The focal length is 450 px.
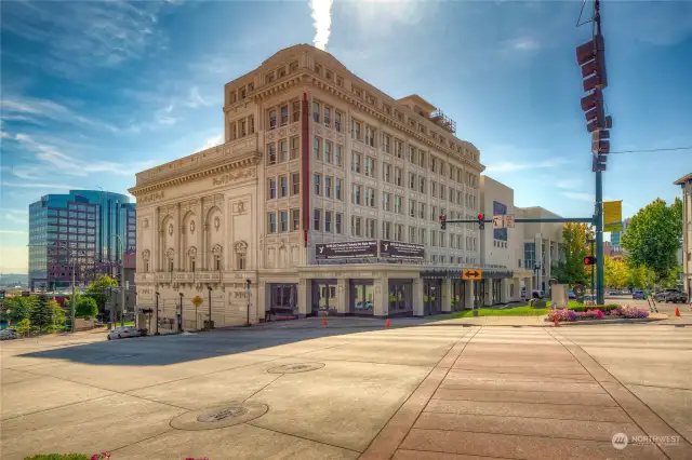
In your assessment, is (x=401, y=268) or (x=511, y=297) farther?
(x=511, y=297)

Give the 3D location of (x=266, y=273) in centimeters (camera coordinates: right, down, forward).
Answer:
(-814, 448, 4616)

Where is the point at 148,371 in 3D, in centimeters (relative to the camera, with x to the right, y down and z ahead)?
(-691, 498, 1580)

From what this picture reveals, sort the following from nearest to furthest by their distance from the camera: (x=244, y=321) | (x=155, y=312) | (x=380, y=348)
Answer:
(x=380, y=348) < (x=244, y=321) < (x=155, y=312)

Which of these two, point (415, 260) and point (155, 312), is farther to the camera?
point (155, 312)

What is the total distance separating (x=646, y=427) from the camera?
25.8ft

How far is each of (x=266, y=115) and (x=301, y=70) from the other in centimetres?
696

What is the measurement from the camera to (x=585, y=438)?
24.4 feet

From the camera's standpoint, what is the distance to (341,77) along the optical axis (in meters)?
47.6

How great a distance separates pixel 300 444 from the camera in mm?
7781

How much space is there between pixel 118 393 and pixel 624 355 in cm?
1525

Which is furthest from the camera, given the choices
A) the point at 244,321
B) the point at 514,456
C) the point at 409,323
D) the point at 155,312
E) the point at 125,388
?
the point at 155,312

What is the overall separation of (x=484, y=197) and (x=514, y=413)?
6844 cm

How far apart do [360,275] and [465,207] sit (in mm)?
35123

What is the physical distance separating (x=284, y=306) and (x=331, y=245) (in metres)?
8.88

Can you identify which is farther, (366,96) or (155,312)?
(155,312)

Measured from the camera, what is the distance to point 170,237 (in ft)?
201

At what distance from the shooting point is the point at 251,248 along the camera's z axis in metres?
48.1

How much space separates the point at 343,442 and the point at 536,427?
3451mm

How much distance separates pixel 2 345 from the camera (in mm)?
42281

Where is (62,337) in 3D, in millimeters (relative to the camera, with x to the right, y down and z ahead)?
(-32248, 12224, 51219)

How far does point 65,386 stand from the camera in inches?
561

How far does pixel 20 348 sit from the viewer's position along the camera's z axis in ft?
113
